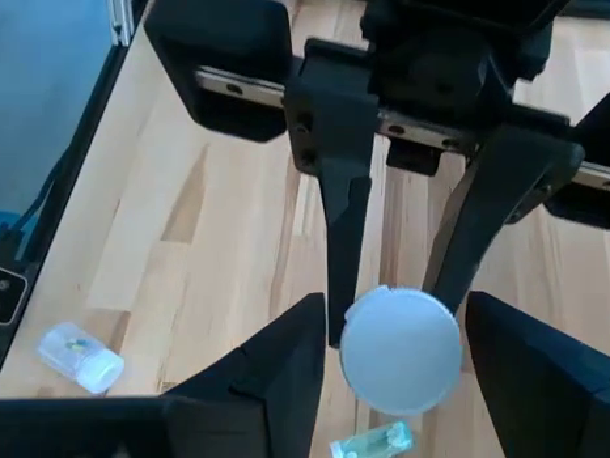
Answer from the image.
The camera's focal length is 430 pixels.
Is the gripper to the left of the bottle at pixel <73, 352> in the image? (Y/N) N
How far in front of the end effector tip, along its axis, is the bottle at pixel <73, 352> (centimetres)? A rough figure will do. 19
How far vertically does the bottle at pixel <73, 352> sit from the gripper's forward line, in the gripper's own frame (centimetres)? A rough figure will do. down 16
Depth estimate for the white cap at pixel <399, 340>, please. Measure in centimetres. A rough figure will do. 9
